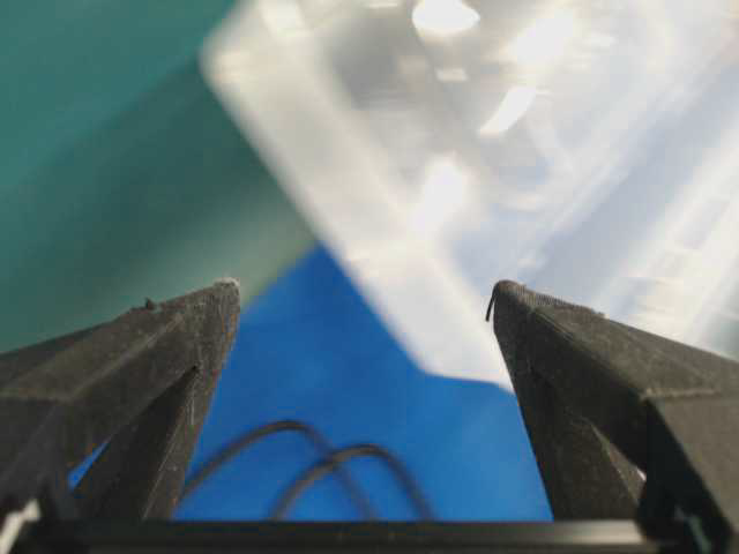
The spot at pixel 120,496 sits 12.4 centimetres from the camera.
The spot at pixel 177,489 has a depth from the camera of 13.5 centimetres.
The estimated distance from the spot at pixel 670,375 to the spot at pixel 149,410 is 9.0 centimetres.
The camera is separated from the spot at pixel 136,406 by 11.3 centimetres.
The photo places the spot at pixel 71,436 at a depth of 9.3 centimetres.
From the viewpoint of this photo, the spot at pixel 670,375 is 10.1 centimetres away.
